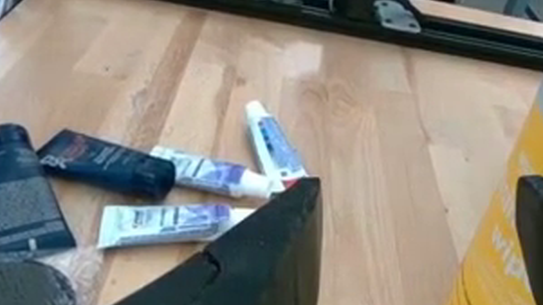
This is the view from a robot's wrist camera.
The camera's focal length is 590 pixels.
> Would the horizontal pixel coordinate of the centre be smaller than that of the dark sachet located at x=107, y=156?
No
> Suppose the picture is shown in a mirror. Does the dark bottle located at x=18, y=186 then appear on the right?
Yes
